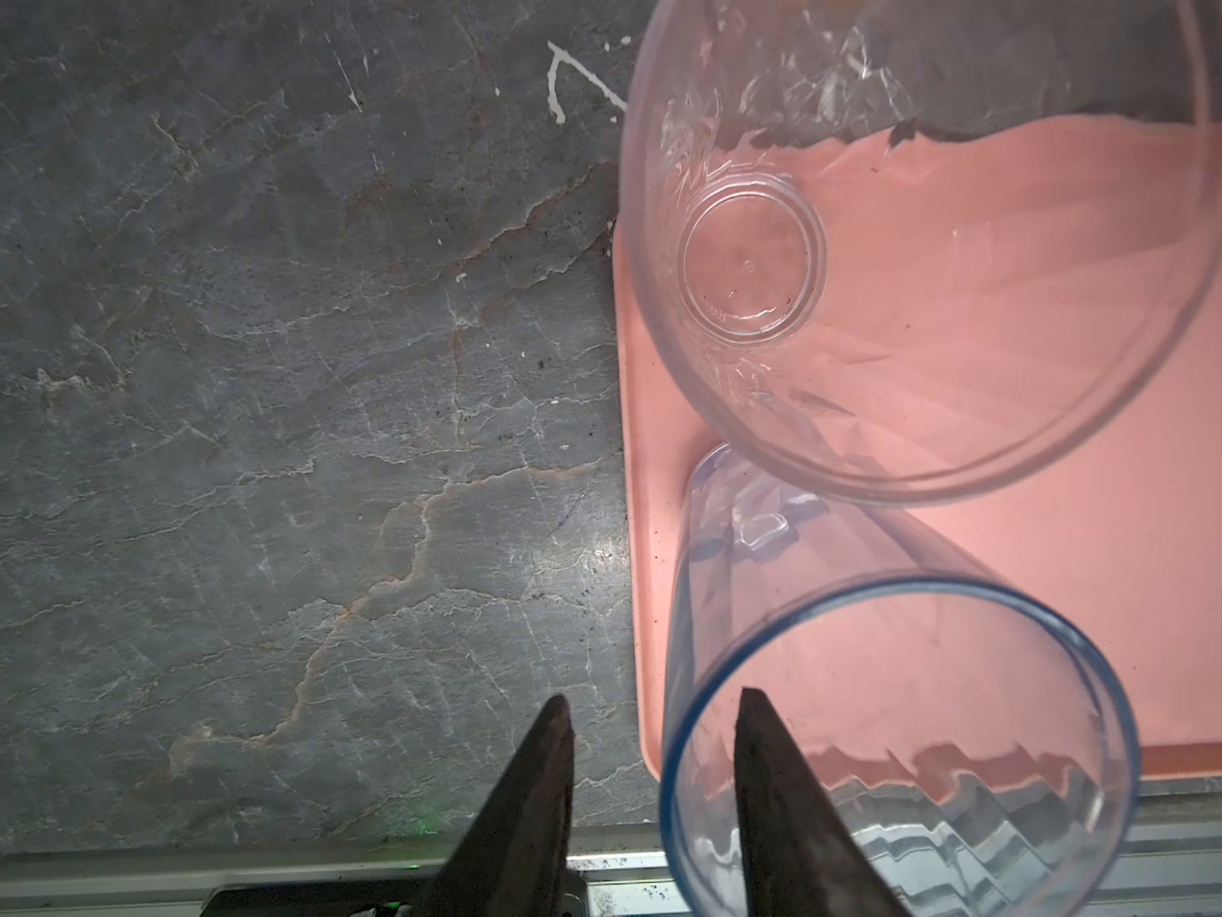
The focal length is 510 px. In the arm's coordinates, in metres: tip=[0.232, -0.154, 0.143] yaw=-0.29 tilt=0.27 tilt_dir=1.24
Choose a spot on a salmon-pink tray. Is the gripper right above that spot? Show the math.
Salmon-pink tray: at (1202, 536)
Spot straight below the gripper: (650, 732)
Offset right in the picture ≈ 0.253 m
Offset up in the picture ≈ -0.019 m (as if seen from straight overhead; perspective puts the point's pixel above the landing spot)
Picture right, in the arm's axes = (cos(yaw), sin(yaw)) = (cos(-0.29), sin(-0.29)) = (0.958, -0.286)
Picture up, in the arm's axes = (-sin(yaw), cos(yaw)) = (0.286, 0.958)
Move = offset right × picture right + offset up × picture up = 0.253 × (0.958, -0.286) + (-0.019) × (0.286, 0.958) = (0.237, -0.091) m
Goal = tip + move = (0.232, -0.154) + (0.237, -0.091) = (0.469, -0.245) m
Distance to move = √(0.237² + (-0.091)²) = 0.254 m
Lined up (within 0.02 m)? 0.254 ≥ 0.02, so no
